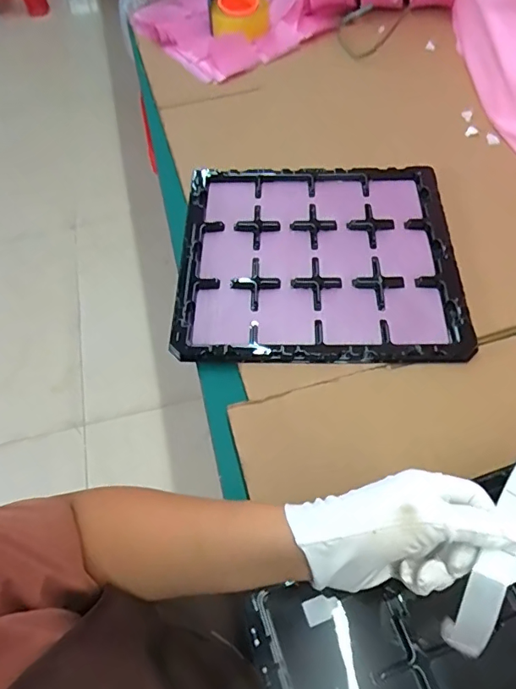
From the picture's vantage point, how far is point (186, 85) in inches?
42.31

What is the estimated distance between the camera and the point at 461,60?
0.932 metres

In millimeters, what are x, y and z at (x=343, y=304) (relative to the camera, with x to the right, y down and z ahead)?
(113, -53, 637)

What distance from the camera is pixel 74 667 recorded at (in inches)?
10.55

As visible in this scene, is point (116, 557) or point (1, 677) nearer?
point (1, 677)

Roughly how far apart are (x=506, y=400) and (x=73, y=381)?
1.428 metres

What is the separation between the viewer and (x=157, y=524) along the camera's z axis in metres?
0.362

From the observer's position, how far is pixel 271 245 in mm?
695

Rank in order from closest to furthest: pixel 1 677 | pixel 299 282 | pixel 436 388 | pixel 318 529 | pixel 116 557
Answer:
pixel 1 677, pixel 318 529, pixel 116 557, pixel 436 388, pixel 299 282

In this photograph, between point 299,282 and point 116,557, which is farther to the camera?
point 299,282

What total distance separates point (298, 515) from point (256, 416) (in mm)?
244

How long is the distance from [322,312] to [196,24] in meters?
0.795

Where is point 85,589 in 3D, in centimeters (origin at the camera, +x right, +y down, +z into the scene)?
(-12.2, 17.4, 34.1)

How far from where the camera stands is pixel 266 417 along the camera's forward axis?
0.571 metres

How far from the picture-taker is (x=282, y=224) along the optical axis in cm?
71.3

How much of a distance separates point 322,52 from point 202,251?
0.543m

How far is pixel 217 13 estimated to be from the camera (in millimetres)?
961

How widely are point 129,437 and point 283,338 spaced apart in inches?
36.75

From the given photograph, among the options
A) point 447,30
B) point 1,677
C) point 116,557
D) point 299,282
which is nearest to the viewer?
point 1,677

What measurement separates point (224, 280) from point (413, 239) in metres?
0.275

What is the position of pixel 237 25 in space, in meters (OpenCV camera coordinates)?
(-0.042, -0.639, 0.965)

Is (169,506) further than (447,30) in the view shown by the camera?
No

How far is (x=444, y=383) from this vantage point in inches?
22.94
